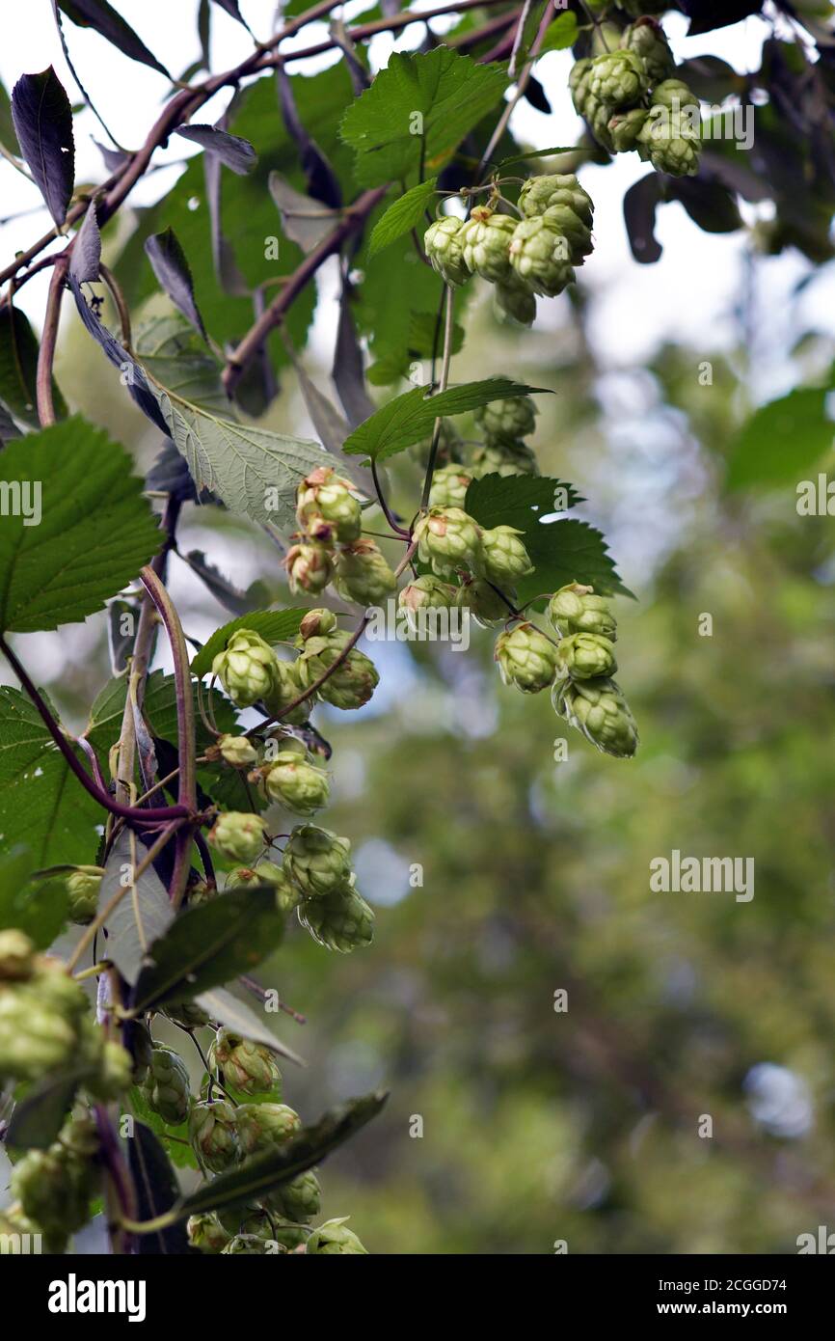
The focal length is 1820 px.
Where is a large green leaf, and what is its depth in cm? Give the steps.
Location: (284, 1161)
Opposite edges: (182, 1217), (387, 1096)
Apparent span = √((387 − 182)² + (1217 − 1096)²) = 238 px
Physical span ≈ 6.9 cm
Distance = focal length × physical span ÷ apparent span = 1820 × 6.9 ÷ 238 = 52.8 cm
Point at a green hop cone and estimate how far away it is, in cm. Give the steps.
Location: (598, 715)
Opposite edges: (563, 681), (635, 749)
Apparent span = √((635 − 563)² + (749 − 681)²) = 99 px
Physical span ≈ 3.4 cm
Distance = focal length × physical span ÷ apparent span = 1820 × 3.4 ÷ 99 = 62.5 cm
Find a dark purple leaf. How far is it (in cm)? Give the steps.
Location: (45, 137)
Opposite edges: (35, 75), (59, 227)
Apparent span = √((59 − 35)² + (227 − 75)²) = 154 px
Physical span ≈ 5.9 cm
Distance = focal length × physical span ÷ apparent span = 1820 × 5.9 ÷ 154 = 69.7 cm
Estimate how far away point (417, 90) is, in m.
0.713
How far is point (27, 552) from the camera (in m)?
0.576
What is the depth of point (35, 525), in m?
0.572
